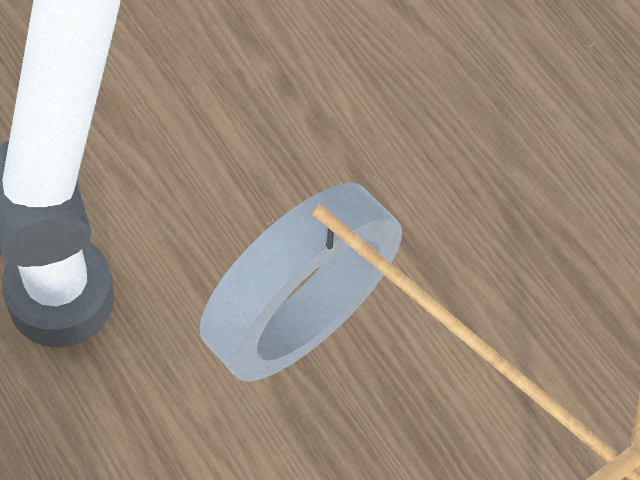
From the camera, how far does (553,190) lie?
1032 millimetres

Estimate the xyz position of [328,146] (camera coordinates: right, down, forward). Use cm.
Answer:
(0.6, -6.5, 104.2)

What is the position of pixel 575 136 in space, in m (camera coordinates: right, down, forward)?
(0.179, -0.072, 1.053)

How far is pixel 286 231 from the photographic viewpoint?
0.65m

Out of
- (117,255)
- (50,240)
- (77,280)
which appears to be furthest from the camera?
(117,255)

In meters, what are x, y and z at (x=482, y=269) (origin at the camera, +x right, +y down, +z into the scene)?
(0.108, 0.020, 1.002)

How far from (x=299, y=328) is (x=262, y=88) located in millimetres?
367

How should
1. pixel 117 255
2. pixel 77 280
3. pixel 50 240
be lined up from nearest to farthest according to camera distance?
1. pixel 50 240
2. pixel 77 280
3. pixel 117 255

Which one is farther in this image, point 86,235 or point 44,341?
point 44,341

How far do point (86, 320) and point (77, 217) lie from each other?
119mm

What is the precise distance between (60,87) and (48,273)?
0.614 ft

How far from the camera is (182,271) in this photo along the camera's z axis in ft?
3.26

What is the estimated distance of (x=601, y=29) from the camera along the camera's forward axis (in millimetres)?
1098

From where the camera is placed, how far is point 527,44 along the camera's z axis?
108.9cm

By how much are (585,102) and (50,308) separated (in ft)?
1.33

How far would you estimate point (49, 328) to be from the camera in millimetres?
936

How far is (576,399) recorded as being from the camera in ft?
3.15

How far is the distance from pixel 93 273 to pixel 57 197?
13.0 cm

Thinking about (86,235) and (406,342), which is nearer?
(86,235)

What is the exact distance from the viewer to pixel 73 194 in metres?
0.85

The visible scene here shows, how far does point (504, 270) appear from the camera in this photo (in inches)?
39.44

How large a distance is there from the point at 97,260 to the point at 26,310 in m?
0.06

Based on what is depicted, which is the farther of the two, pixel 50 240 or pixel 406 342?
pixel 406 342
